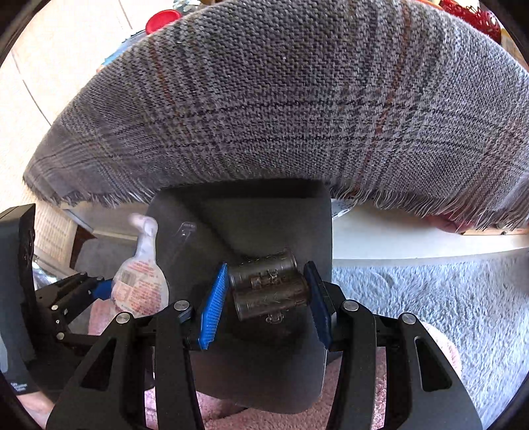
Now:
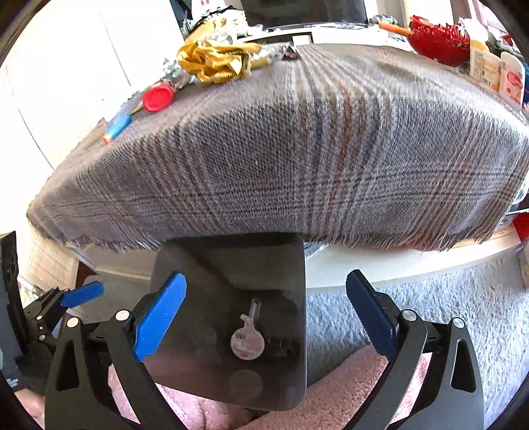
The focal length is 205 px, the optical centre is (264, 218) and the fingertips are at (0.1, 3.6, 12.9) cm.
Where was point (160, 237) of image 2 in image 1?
[152, 184]
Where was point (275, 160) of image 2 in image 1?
[311, 57]
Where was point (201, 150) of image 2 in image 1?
[208, 43]
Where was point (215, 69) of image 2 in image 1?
out of view
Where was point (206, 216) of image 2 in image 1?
[208, 149]
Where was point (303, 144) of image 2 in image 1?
[351, 37]
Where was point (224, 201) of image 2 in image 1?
[233, 122]
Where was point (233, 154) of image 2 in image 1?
[252, 46]
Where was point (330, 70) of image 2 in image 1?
out of view
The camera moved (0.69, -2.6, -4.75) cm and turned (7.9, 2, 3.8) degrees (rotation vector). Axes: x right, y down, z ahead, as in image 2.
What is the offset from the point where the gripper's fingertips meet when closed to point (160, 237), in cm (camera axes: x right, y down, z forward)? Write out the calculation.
In image 1: (152, 184)
Lens distortion: too large to triangulate
Estimated depth ≈ 23.5 cm
Right of the camera ≈ -13.2 cm
Down from the camera ≈ 2.5 cm
From the fingertips = (right, down, depth) - fingertips = (-13.2, 2.5, 23.5) - (0.1, 3.6, 12.9) = (-13.3, -1.1, 10.6) cm
Is that point where the fingertips would close? no
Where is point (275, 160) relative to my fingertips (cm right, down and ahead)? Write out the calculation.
In image 1: (311, 57)
Lens distortion: too large to triangulate
Estimated depth ≈ 12.6 cm
Right of the camera = (x - centre x) * depth / focal length = (275 - 264) * 12.6 / 205 = 0.7 cm
Down from the camera = (y - centre y) * depth / focal length = (160 - 218) * 12.6 / 205 = -3.6 cm
From the fingertips = (right, down, depth) - fingertips = (0.7, -3.6, 12.6) - (0.1, 3.6, 12.9) = (0.6, -7.2, -0.3) cm
Is that point where the fingertips would close? no
